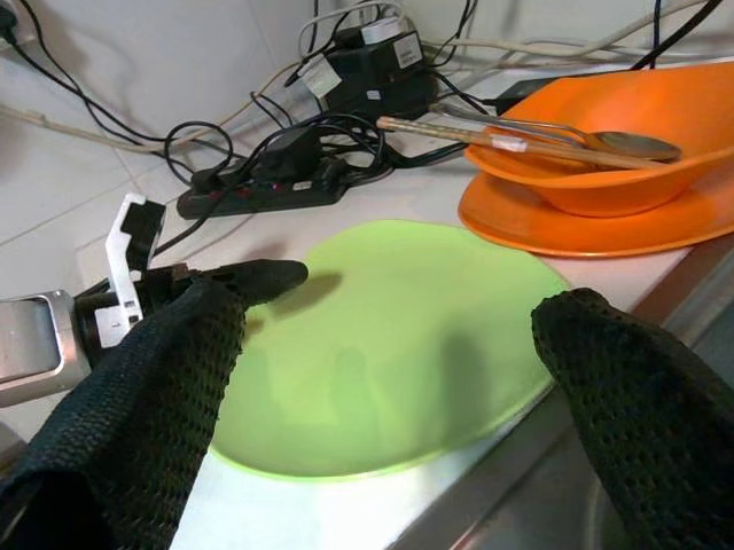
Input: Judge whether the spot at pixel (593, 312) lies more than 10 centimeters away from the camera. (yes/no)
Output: no
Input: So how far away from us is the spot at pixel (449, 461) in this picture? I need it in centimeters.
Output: 21.5
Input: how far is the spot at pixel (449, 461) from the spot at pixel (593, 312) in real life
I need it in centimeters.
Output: 15.5
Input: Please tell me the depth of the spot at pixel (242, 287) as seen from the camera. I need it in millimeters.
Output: 294
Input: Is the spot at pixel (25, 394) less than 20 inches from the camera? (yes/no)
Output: yes
